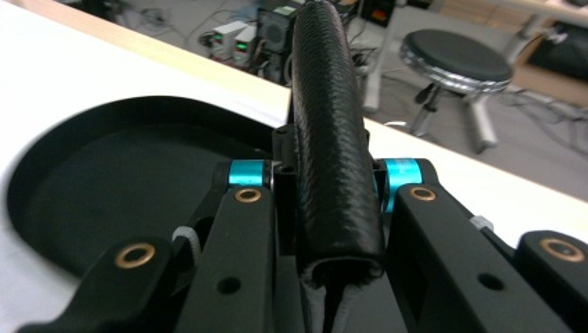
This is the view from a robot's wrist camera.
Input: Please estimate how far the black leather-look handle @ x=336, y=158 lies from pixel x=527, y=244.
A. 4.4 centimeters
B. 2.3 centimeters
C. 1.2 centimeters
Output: A
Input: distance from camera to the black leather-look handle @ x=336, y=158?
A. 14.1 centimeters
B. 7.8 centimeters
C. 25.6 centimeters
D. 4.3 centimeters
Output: B
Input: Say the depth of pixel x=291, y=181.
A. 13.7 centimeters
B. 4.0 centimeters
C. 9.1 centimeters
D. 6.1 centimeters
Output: C
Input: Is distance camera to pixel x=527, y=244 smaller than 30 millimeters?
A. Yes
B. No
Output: B
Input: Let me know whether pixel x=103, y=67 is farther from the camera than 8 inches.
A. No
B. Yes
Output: B
